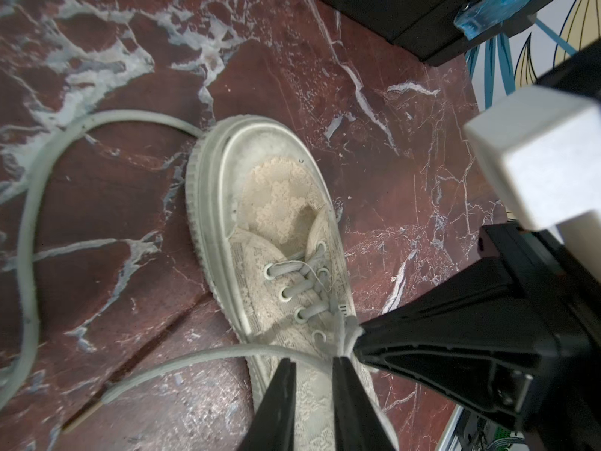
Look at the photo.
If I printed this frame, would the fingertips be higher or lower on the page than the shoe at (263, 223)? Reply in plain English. The fingertips are lower in the frame.
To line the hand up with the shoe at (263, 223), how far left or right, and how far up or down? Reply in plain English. To line the gripper up with the shoe at (263, 223), it should move 32 mm to the left and 15 mm up.
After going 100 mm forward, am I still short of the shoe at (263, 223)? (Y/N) N
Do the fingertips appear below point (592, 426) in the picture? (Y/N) N.
